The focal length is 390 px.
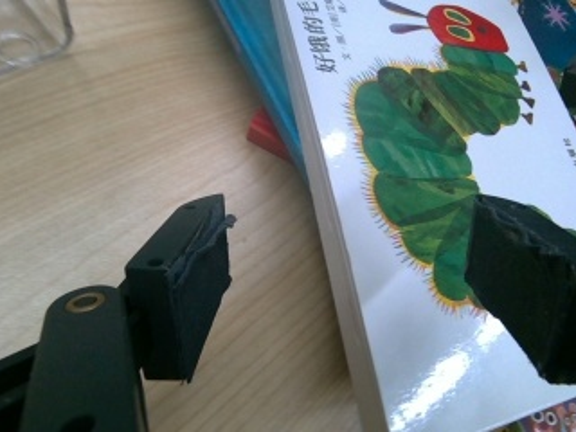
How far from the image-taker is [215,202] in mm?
93

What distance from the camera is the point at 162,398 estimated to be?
130 millimetres

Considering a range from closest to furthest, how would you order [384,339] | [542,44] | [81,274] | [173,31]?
1. [384,339]
2. [81,274]
3. [173,31]
4. [542,44]

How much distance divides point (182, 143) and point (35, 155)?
0.169 feet

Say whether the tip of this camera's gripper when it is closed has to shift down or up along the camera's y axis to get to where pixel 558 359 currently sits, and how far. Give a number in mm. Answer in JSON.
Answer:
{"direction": "down", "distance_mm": 18}

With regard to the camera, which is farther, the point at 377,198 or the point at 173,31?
the point at 173,31

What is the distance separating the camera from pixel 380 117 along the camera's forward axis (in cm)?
13.8

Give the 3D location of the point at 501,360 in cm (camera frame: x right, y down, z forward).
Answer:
(6.7, 4.5, 11.8)

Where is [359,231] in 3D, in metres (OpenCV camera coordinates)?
(0.022, 0.005, 0.119)

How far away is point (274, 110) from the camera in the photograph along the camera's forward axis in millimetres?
149

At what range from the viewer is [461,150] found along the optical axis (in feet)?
0.472

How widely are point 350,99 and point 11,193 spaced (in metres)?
0.121

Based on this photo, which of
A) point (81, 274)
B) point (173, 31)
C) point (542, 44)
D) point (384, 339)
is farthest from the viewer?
point (542, 44)

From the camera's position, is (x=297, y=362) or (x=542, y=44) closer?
(x=297, y=362)

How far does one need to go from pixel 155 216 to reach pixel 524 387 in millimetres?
138

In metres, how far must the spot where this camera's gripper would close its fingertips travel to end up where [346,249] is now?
0.005

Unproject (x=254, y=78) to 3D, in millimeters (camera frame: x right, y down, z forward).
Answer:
(-13, -54, 154)

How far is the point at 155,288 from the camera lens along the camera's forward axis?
6.9cm

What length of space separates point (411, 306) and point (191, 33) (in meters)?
0.152

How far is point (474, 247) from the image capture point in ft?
0.301

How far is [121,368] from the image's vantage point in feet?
0.179

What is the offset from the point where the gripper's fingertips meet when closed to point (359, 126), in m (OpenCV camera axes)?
(0.009, -0.038, 0.022)

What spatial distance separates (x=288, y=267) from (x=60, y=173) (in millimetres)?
91

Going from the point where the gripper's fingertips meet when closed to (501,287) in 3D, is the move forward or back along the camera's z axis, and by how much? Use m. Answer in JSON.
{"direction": "back", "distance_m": 0.031}

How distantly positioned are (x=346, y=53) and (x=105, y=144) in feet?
0.322

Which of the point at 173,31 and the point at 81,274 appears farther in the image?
the point at 173,31

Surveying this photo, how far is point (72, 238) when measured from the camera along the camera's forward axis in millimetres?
139
